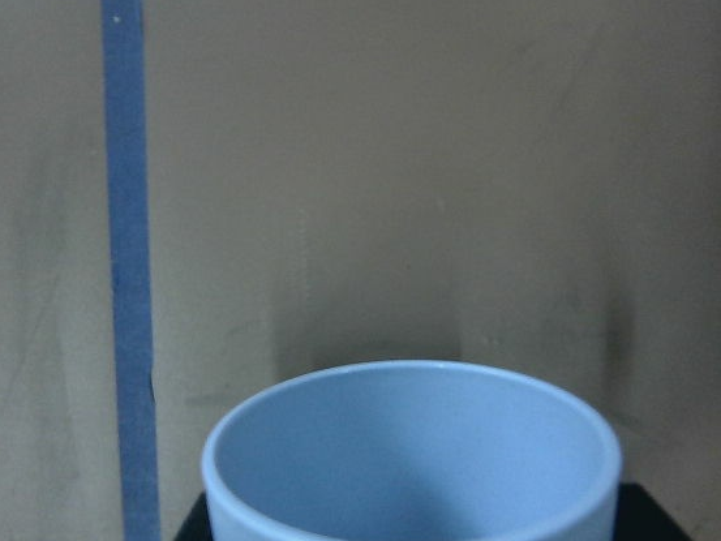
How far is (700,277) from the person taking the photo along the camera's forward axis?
0.509 feet

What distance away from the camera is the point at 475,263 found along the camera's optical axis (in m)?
0.16

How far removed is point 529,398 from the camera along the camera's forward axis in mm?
144

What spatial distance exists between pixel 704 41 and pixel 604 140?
1.35 inches

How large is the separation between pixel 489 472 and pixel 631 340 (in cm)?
5.2

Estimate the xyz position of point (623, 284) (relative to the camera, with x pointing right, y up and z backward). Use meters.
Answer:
(0.068, -0.004, -0.156)

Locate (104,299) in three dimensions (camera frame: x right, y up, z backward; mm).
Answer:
(-66, -7, -158)

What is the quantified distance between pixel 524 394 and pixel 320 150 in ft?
0.26

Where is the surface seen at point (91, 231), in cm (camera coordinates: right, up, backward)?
(-6.9, 1.0, -15.6)

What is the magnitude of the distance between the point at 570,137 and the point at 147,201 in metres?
0.11

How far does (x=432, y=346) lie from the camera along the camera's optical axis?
0.518 ft

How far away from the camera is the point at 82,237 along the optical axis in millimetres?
157

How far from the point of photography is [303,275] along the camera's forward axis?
15.7 centimetres

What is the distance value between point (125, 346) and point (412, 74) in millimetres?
101

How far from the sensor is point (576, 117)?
0.15m

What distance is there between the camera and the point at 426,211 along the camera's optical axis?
6.09 inches

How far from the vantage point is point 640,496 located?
0.440 feet

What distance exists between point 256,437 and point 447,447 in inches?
1.80
